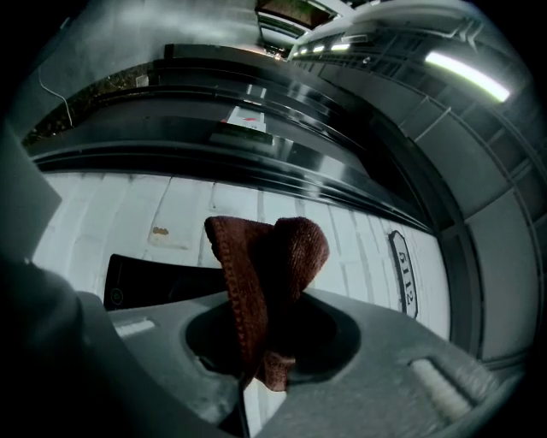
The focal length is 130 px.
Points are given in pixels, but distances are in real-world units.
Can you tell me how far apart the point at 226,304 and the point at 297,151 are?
220mm

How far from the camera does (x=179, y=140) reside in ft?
0.425

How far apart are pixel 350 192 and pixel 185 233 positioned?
272mm

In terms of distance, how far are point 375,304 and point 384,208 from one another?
9.19 inches

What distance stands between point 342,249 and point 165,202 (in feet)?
0.867

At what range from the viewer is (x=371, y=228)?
255 millimetres

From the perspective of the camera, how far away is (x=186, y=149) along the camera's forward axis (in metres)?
0.133

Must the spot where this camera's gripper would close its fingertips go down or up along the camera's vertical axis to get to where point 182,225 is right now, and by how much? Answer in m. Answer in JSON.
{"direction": "up", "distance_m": 0.045}

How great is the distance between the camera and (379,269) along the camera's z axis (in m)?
0.211

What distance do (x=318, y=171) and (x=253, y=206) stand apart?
11.6cm

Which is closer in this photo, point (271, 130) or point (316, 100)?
point (271, 130)

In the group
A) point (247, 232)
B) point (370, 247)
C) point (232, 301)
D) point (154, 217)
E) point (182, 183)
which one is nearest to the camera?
point (232, 301)

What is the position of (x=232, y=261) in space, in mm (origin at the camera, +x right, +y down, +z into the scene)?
(-23, 24, 68)

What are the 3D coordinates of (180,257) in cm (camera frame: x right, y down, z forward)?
(-9.7, 4.1, 11.4)

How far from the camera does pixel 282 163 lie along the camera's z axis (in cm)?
17.2

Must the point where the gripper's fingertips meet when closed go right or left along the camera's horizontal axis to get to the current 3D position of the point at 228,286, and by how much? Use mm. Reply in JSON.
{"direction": "left", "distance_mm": 17}

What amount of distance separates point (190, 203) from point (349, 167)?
1.034ft

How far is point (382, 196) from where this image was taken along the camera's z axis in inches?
10.82

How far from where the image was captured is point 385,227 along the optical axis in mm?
288

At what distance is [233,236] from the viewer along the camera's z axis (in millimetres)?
80

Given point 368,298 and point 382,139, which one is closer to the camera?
point 368,298

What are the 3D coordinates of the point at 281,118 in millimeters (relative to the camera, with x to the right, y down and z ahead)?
(56, -748, 828)

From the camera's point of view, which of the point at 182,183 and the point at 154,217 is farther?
the point at 182,183

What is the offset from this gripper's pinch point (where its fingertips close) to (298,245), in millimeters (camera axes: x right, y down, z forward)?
(22, -36, -28)

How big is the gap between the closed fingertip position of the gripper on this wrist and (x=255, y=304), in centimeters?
4.4

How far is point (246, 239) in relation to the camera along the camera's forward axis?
0.087 m

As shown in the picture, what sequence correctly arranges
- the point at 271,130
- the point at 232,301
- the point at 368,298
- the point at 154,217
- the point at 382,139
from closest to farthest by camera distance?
1. the point at 232,301
2. the point at 154,217
3. the point at 368,298
4. the point at 271,130
5. the point at 382,139
